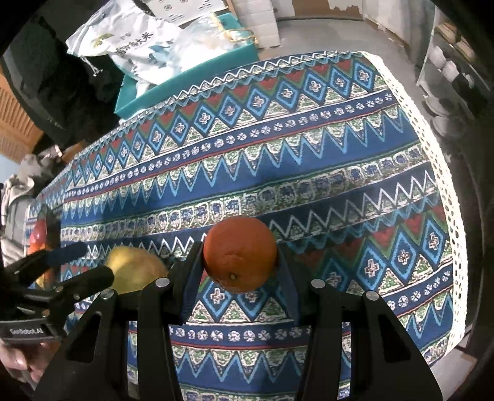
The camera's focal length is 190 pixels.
(1) Is the width of the small orange near <239, 245> above 1.7 centimetres?
Solution: yes
(2) what depth is the small orange near <239, 245> at
Use centimeters. No need to be exact. Use a full sentence.
Solution: The camera sees the small orange near <239, 245> at a depth of 10 centimetres.
(3) How far is it from the small orange near <239, 245> over to the yellow fruit near <134, 267> (centimeters)? No need to be exact. Use a full sentence.
Solution: The direct distance between the small orange near <239, 245> and the yellow fruit near <134, 267> works out to 11 centimetres.
